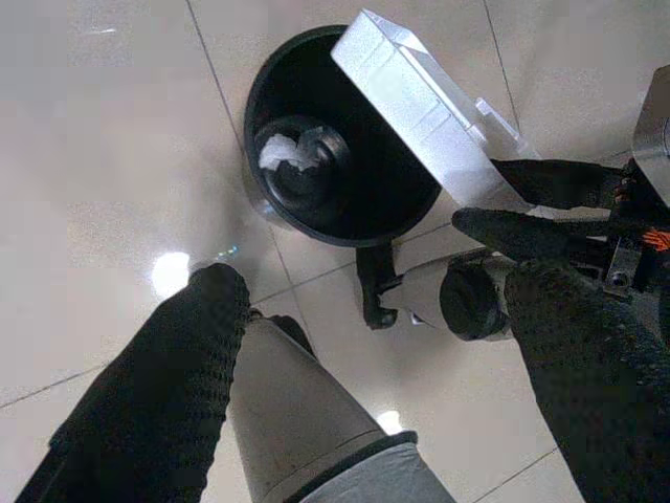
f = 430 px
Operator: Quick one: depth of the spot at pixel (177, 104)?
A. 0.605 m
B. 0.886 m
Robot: A.
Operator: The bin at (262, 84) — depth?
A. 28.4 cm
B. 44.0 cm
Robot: B.
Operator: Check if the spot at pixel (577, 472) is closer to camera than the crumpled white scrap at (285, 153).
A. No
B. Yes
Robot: B.
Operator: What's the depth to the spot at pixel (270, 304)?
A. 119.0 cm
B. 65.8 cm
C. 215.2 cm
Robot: B.
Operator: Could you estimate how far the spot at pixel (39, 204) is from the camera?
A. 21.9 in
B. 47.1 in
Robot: A.
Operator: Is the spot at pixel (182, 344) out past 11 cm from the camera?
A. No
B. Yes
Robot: A.
